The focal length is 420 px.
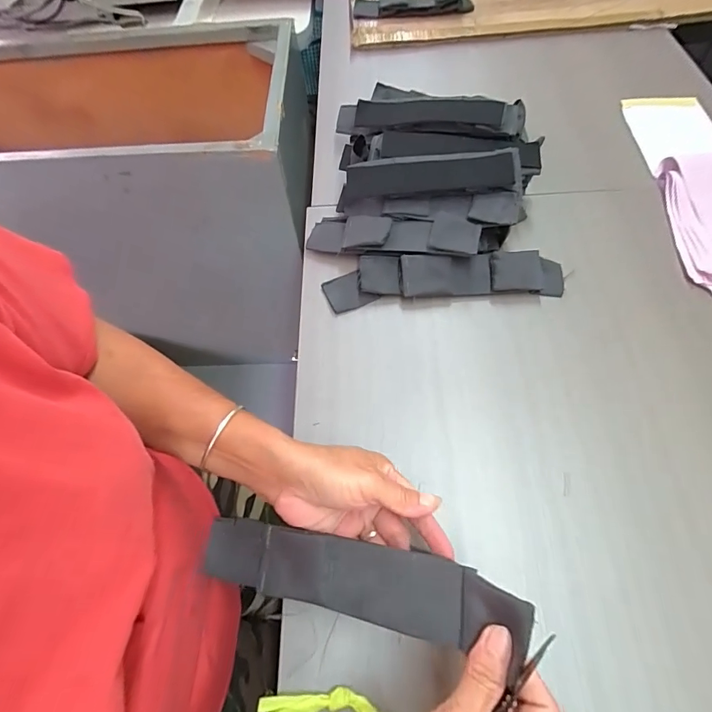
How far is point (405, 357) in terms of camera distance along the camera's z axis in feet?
1.531

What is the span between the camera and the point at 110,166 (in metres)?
0.655

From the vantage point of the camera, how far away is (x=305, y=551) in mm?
311

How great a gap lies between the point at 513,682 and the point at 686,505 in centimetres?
28.6

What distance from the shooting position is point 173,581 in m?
0.309

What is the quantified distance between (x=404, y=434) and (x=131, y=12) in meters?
1.055

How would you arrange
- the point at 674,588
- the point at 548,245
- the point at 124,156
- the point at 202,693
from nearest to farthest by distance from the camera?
the point at 202,693
the point at 674,588
the point at 548,245
the point at 124,156

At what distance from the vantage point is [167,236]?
77.9 cm

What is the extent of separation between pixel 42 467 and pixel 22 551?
0.034m

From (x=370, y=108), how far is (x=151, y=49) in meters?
0.662

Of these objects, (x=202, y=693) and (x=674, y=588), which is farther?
(x=674, y=588)

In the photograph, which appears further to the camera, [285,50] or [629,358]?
[285,50]

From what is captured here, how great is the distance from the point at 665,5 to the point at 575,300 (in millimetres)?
637

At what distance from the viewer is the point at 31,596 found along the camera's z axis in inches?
7.48

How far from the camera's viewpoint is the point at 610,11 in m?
0.685

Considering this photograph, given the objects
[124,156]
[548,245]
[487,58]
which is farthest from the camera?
[487,58]

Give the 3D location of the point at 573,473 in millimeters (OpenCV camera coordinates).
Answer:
(220, 116, 446)

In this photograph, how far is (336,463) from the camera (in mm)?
313

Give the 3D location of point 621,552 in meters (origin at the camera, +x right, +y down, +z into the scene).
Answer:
(0.249, 0.181, 0.423)

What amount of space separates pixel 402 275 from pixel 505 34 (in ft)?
1.868

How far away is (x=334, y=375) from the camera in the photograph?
18.25 inches

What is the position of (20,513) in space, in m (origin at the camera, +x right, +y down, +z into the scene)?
(-0.144, 0.066, 0.186)

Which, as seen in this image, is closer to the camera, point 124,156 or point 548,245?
point 548,245
